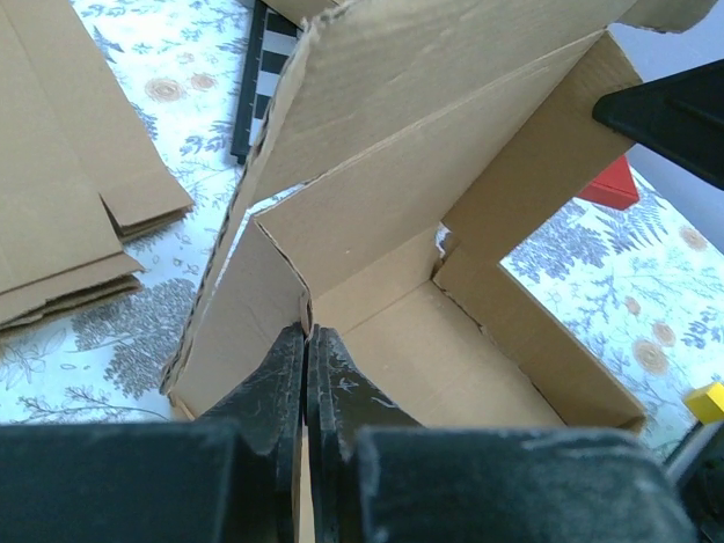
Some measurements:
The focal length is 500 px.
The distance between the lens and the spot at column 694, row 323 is 54.5 centimeters.
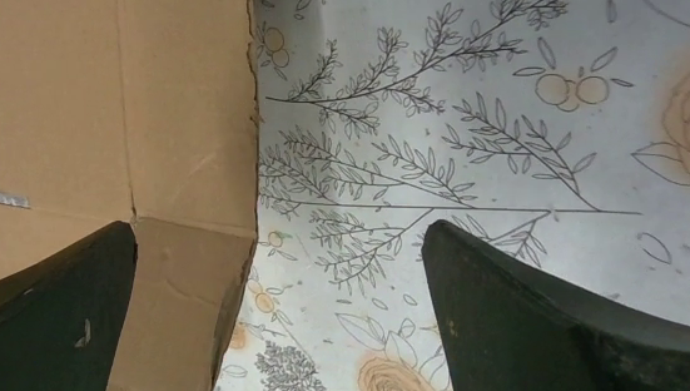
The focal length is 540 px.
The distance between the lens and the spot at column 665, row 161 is 15.7 centimeters.
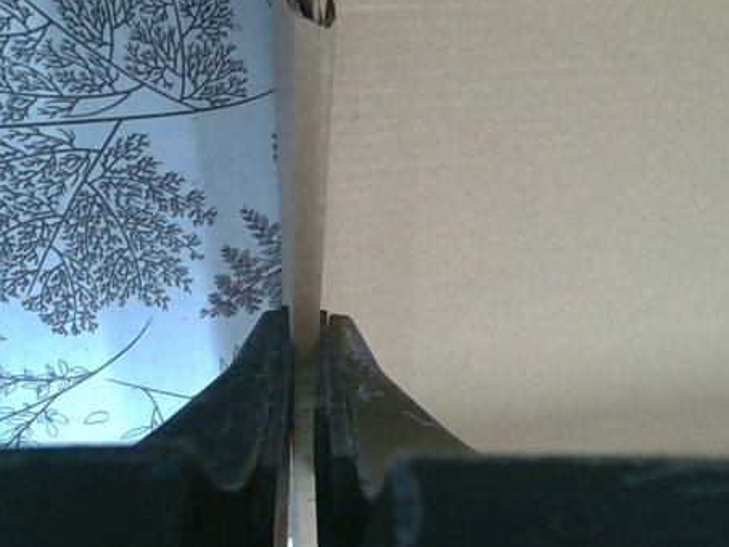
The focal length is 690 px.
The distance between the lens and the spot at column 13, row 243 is 16.4 centimeters.
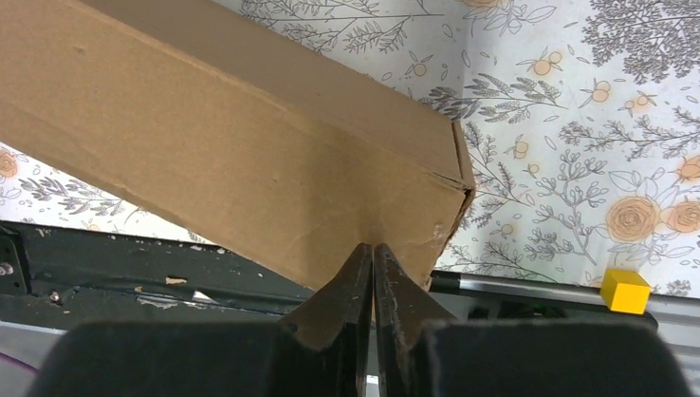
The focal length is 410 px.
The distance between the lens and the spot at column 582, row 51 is 28.4 centimeters.
